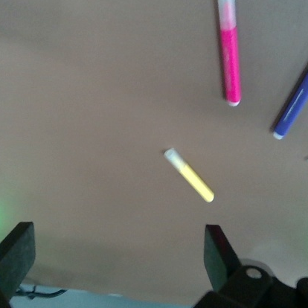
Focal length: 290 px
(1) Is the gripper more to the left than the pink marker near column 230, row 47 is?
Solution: Yes
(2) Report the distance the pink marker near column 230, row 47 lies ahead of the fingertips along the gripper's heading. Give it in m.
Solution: ~0.149 m
